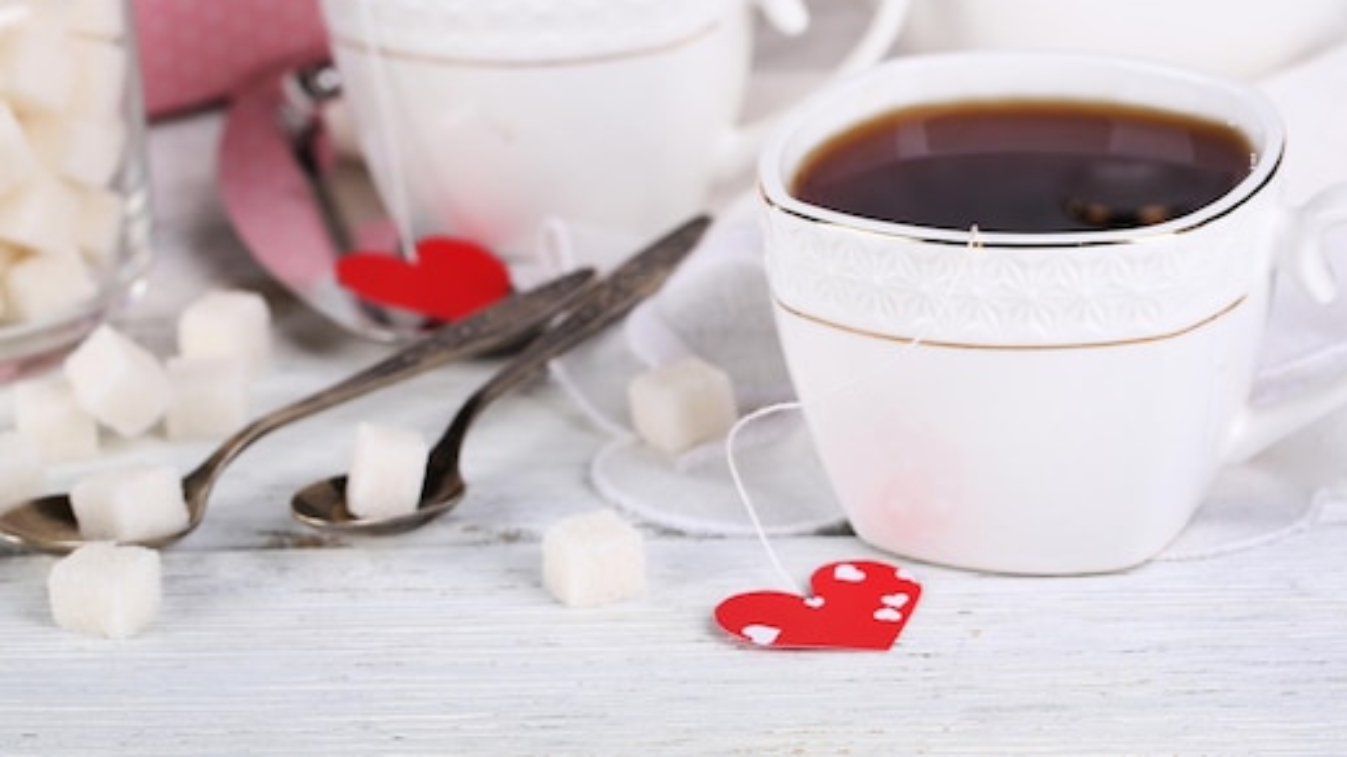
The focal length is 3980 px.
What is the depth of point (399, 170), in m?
0.74
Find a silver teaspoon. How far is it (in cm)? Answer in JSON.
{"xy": [513, 373], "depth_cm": 68.3}
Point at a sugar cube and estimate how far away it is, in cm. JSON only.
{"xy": [128, 503], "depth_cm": 63.8}
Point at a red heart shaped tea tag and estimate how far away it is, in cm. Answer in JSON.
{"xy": [828, 610], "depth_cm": 61.8}
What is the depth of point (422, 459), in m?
0.65
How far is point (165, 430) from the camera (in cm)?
68.6
